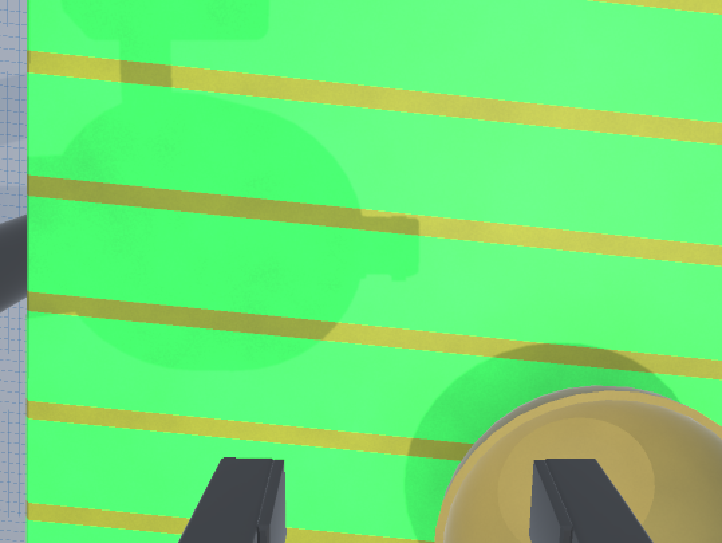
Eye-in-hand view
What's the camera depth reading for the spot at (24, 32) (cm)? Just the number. 113.8
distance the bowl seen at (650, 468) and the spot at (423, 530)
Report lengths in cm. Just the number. 9.0
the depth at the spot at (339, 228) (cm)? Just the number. 26.8
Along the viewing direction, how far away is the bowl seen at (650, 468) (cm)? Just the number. 28.2
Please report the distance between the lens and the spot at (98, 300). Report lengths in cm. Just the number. 27.8
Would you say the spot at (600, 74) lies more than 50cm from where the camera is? No.
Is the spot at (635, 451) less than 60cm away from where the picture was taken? Yes.
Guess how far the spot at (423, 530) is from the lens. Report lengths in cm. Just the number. 29.6
